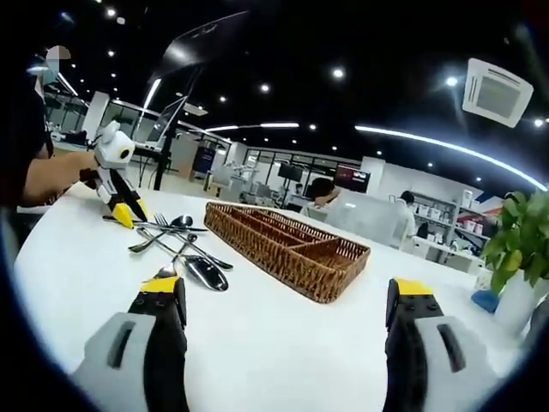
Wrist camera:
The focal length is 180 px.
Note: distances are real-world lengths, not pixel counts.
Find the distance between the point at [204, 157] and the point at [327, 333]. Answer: 5.855 m
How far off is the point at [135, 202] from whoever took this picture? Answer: 0.255 m
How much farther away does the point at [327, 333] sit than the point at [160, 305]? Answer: 0.101 m
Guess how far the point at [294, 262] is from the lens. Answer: 0.248 m
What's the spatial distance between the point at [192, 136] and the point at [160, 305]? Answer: 6.182 m
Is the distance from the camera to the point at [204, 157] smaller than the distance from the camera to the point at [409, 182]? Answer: No
